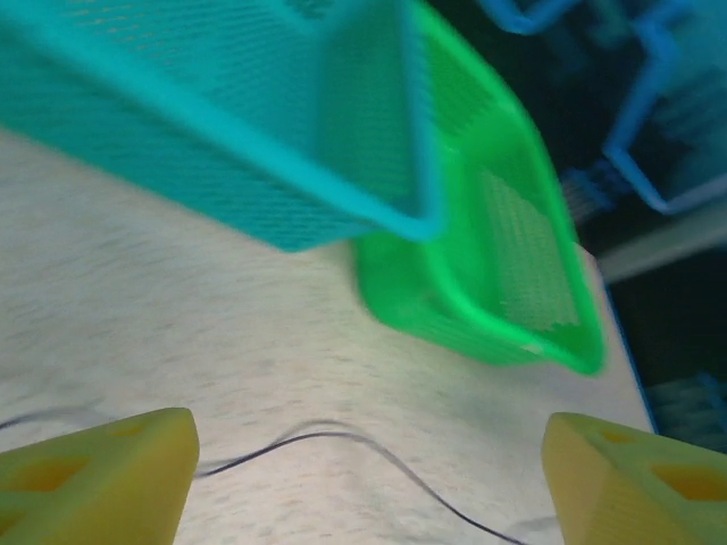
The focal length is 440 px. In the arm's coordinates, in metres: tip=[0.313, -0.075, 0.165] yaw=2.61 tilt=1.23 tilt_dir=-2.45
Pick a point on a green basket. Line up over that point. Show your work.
Green basket: at (495, 292)
Where the gripper would land: (115, 506)
Gap right in the picture ~ 0.321 m
Gap up in the picture ~ 0.241 m
Picture right, in the arm's axes = (cos(yaw), sin(yaw)) = (cos(2.61), sin(2.61)) = (-0.862, 0.507)
Picture up, in the arm's axes = (-sin(yaw), cos(yaw)) = (-0.507, -0.862)
Move = gap right * picture right + gap up * picture up = 0.321 * (-0.862, 0.507) + 0.241 * (-0.507, -0.862) = (-0.399, -0.045) m
Goal = tip + move = (0.313, -0.075) + (-0.399, -0.045) = (-0.086, -0.120) m
Length of the move = sqrt((-0.399)**2 + (-0.045)**2) = 0.402 m
Lined up before moving (within 0.02 m)? 0.402 >= 0.02, so no
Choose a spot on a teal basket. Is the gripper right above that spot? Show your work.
Teal basket: at (268, 114)
Where the gripper would land: (115, 506)
Gap right in the picture ~ 0.025 m
Gap up in the picture ~ 0.287 m
Picture right, in the arm's axes = (cos(yaw), sin(yaw)) = (cos(2.61), sin(2.61)) = (-0.862, 0.507)
Picture up, in the arm's axes = (-sin(yaw), cos(yaw)) = (-0.507, -0.862)
Move = gap right * picture right + gap up * picture up = 0.025 * (-0.862, 0.507) + 0.287 * (-0.507, -0.862) = (-0.167, -0.235) m
Goal = tip + move = (0.313, -0.075) + (-0.167, -0.235) = (0.146, -0.310) m
Length of the move = sqrt((-0.167)**2 + (-0.235)**2) = 0.288 m
Lined up (within 0.02 m)? 0.288 >= 0.02, so no
